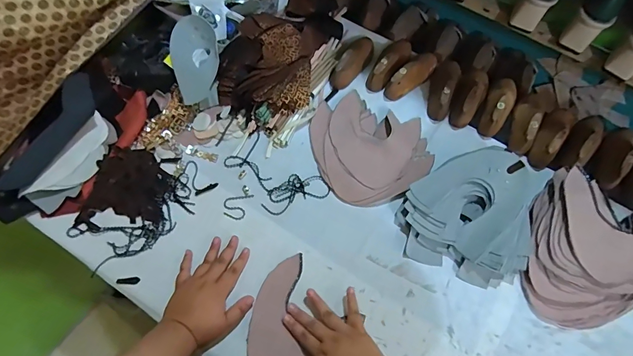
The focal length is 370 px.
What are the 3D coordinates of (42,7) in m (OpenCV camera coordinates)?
(-0.453, -0.282, 0.609)

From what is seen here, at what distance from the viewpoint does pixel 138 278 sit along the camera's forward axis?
59.7 cm

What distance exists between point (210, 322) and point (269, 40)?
50.2 cm

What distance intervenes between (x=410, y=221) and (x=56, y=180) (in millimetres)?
603

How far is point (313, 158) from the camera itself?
683mm

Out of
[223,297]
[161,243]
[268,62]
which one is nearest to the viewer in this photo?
[223,297]

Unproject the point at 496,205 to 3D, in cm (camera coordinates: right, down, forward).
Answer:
(29.0, 4.4, 59.3)

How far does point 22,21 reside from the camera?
0.596m

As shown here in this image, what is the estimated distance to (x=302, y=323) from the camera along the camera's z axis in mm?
556

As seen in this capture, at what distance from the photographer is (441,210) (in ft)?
1.964

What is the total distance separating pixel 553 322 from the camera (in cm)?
57.6

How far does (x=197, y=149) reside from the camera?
2.252 feet

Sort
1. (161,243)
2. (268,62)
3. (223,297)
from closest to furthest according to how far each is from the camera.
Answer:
(223,297)
(161,243)
(268,62)

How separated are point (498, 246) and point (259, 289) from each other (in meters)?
0.381

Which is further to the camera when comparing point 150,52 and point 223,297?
point 150,52

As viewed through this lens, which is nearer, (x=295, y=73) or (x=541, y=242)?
(x=541, y=242)

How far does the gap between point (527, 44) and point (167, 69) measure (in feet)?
2.821

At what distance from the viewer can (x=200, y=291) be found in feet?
1.822

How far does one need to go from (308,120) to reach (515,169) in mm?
367

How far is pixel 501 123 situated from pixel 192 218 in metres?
0.588

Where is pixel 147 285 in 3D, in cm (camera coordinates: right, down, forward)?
(-27.0, 17.3, 59.1)

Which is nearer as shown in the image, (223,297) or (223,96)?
(223,297)

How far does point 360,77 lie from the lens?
0.753m
